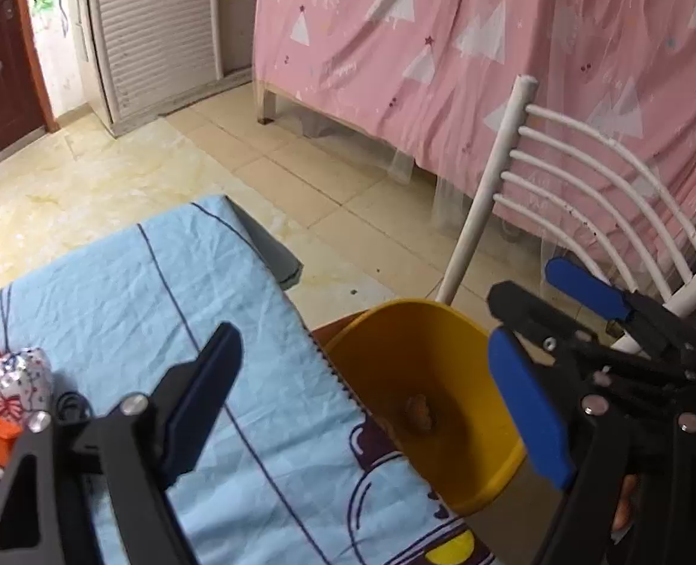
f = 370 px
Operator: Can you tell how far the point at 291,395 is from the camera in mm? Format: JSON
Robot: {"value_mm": 225}
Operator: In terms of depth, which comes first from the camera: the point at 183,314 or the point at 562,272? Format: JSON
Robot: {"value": "point at 562,272"}
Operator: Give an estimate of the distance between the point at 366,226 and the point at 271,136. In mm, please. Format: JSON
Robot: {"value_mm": 771}
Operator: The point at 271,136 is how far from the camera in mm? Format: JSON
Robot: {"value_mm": 1730}
